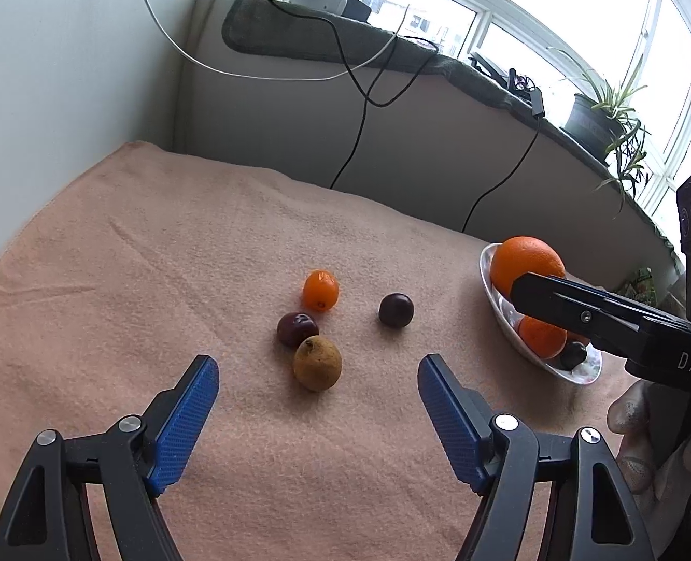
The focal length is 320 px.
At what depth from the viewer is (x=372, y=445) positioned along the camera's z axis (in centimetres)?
15.5

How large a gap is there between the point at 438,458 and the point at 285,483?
9.0 centimetres

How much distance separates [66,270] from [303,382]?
0.563 ft

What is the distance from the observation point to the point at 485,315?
27.5 centimetres

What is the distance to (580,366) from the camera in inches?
9.47

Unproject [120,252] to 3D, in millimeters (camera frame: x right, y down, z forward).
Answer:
(-155, -19, 179)

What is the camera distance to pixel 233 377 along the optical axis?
0.512ft

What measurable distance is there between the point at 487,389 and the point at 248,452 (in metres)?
0.17

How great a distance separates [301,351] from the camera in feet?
0.54

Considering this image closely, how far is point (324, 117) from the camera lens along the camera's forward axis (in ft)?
1.31

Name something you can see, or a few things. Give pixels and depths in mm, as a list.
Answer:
- dark fruit (573,356): 230 mm
- peach-coloured cloth (170,250): 199 mm
- yellow-brown fruit (318,363): 161 mm
- small orange fruit (321,289): 205 mm

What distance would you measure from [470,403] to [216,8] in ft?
1.61

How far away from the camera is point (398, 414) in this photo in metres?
0.18

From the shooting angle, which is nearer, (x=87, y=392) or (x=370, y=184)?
(x=87, y=392)

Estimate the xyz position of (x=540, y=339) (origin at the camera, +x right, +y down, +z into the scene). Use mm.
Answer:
(143, 43, 199)

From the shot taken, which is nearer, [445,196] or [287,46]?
[287,46]

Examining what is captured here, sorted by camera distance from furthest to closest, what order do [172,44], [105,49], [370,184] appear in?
[370,184]
[172,44]
[105,49]

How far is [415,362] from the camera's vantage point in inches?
8.22
